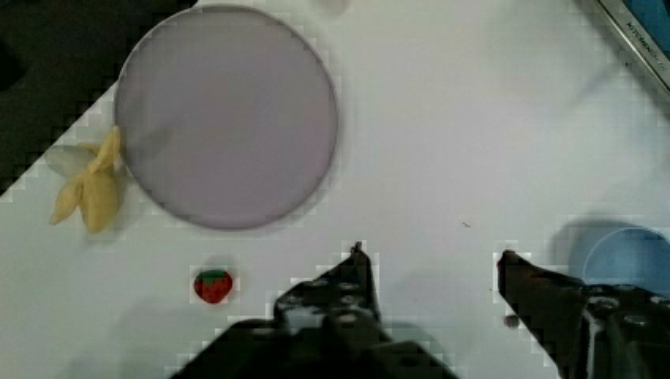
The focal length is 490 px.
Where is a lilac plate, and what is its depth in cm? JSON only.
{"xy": [226, 117], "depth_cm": 53.5}
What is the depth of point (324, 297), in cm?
12.3
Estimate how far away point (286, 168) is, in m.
0.54
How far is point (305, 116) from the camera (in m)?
0.54
